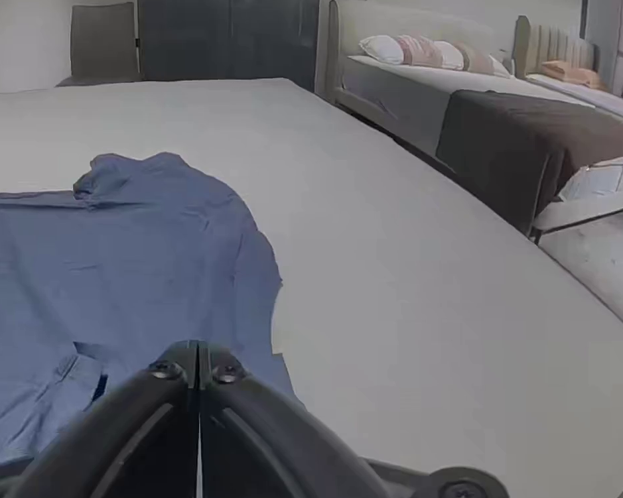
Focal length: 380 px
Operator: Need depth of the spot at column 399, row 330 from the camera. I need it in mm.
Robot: 346 millimeters
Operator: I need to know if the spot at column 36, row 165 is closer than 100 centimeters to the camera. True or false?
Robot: true
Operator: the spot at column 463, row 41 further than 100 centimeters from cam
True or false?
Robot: true
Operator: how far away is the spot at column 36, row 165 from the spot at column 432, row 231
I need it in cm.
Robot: 63.7 centimeters
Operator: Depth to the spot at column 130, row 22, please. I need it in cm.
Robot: 163.2 centimeters
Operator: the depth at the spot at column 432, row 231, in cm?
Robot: 50.3 centimeters
